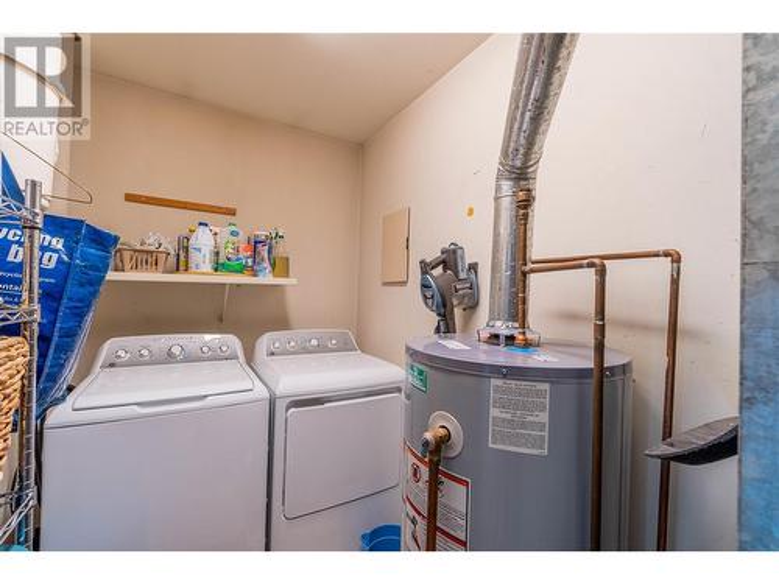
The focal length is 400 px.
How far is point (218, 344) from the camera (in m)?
1.837
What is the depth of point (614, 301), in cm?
115.2
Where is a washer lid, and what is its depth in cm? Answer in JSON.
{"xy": [162, 383], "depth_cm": 141.0}
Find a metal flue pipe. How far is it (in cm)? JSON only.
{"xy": [521, 175], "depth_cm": 116.6}
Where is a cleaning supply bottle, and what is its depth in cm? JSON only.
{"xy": [201, 249], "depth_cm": 192.6}
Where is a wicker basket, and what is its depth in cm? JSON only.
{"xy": [140, 259], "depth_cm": 180.1}
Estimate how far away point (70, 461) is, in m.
1.181
